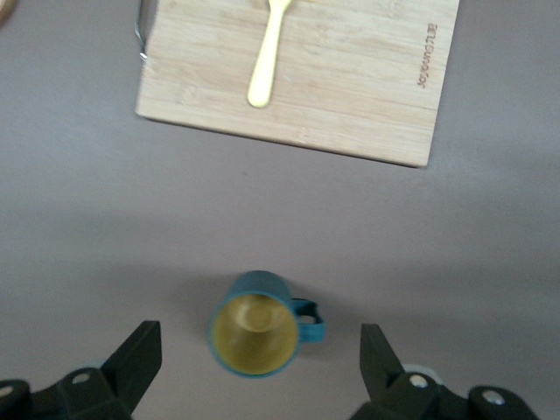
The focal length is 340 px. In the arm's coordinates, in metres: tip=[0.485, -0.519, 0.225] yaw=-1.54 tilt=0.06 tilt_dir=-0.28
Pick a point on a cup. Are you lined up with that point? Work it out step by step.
Cup: at (251, 350)
Where the gripper would land: (270, 261)
Error right in the image ≈ -0.019 m
Error up in the image ≈ -0.079 m
Image right, in the arm's axes = (cos(yaw), sin(yaw)) = (cos(-1.54), sin(-1.54)) = (0.031, -1.000)
Image up, in the arm's axes = (-sin(yaw), cos(yaw)) = (1.000, 0.031)
Move = error right · image right + error up · image up = -0.019 · (0.031, -1.000) + (-0.079) · (1.000, 0.031) = (-0.080, 0.017) m
New position = tip + move = (0.485, -0.519) + (-0.080, 0.017) = (0.405, -0.502) m
Distance to move = √((-0.080)² + 0.017²) = 0.082 m
Lined up (within 0.02 m)? 0.082 ≥ 0.02, so no
